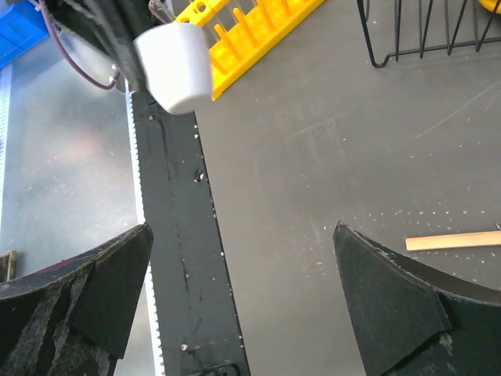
**If this image were split down the middle into two tiles, which tile would hold the cup, left or right? Answer in JSON.**
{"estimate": "left"}

**Which side of the dark blue bin at (23, 29) do I nudge, right or left, so it ends up closer to the middle of the image? Answer in JSON.**
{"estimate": "left"}

**To make the centring error on the cup worse, should the camera be rotated left or right? Answer in JSON.**
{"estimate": "right"}

